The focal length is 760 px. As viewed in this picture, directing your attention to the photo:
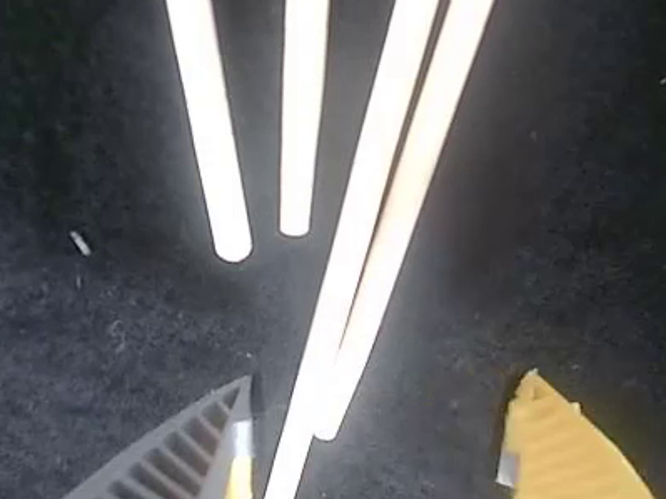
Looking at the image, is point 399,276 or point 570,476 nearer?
point 570,476

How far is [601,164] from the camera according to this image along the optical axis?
13.2 centimetres

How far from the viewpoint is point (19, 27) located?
0.11 m

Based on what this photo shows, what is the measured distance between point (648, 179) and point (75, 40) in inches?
3.83

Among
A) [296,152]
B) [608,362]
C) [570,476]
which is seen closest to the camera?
[570,476]

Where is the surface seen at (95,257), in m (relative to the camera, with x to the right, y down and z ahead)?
(-0.040, 0.001, 0.129)

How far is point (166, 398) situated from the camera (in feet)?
0.47

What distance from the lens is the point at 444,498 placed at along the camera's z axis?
164 millimetres

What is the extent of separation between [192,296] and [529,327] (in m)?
0.06

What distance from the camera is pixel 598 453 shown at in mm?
105

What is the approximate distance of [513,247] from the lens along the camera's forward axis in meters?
0.14

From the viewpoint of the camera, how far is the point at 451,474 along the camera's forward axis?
16.1 centimetres

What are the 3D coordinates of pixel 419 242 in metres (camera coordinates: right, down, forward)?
(0.015, -0.001, 0.135)

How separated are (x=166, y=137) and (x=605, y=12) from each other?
0.234 ft

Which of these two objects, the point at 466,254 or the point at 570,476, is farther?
the point at 466,254

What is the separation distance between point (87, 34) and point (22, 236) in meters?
0.04

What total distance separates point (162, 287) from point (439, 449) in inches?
2.65

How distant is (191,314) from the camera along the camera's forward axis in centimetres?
13.5

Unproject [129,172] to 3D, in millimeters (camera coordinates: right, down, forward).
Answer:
(-33, -12, 124)

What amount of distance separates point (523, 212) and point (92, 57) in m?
0.07

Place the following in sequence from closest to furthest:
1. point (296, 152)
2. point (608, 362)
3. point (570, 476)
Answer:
point (570, 476) → point (296, 152) → point (608, 362)

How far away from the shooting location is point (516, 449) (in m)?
0.11

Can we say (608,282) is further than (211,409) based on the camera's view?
Yes
